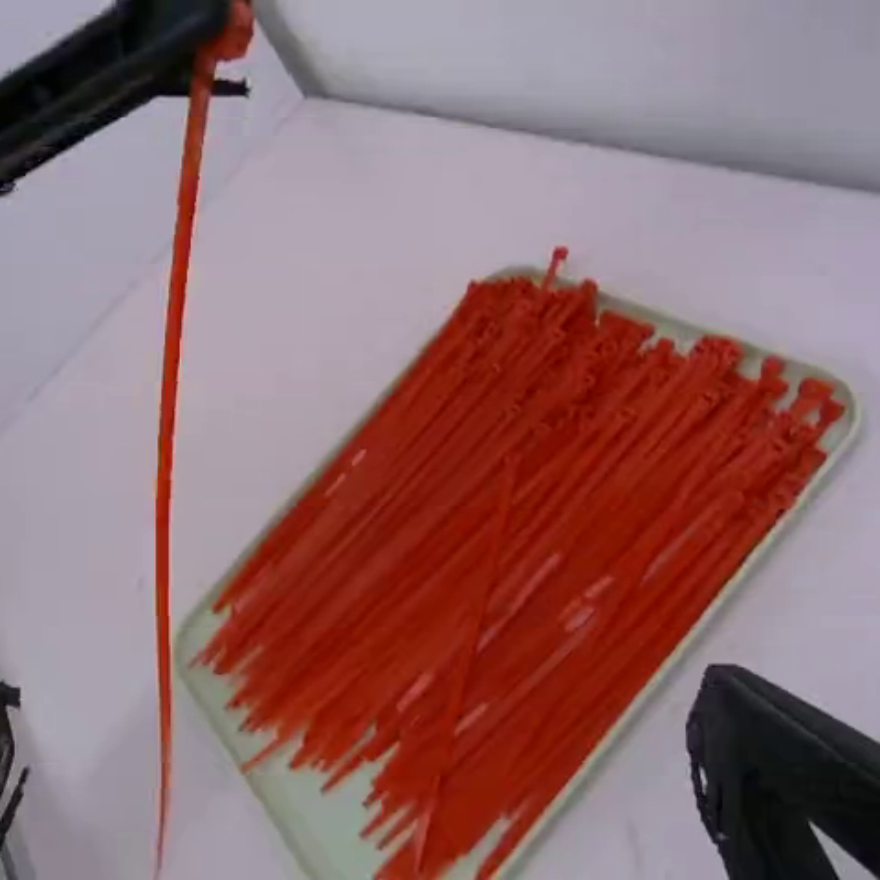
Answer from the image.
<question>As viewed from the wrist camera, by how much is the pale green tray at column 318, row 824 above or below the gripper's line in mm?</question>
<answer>Target offset 282 mm down.</answer>
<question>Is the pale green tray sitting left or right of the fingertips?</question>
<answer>left</answer>
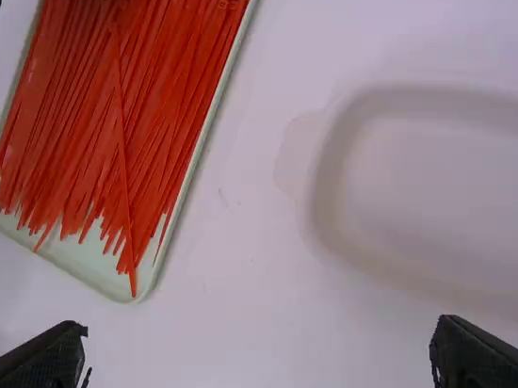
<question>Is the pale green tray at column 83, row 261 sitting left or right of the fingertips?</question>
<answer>left</answer>
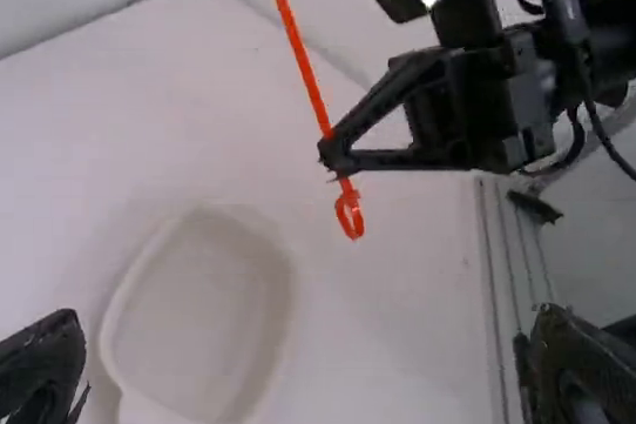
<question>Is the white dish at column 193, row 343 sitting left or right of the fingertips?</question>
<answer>left</answer>
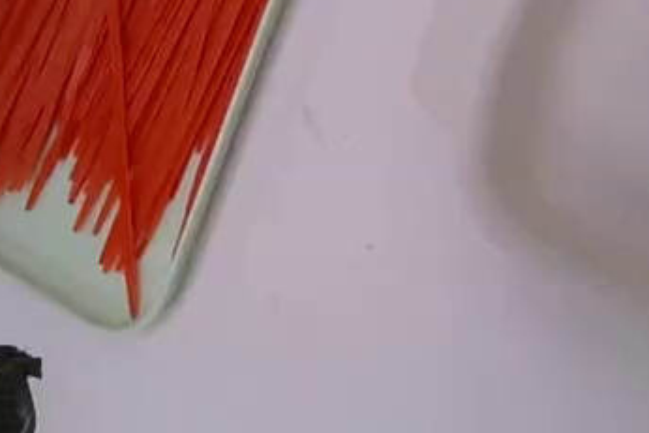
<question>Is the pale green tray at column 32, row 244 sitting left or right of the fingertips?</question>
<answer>left</answer>
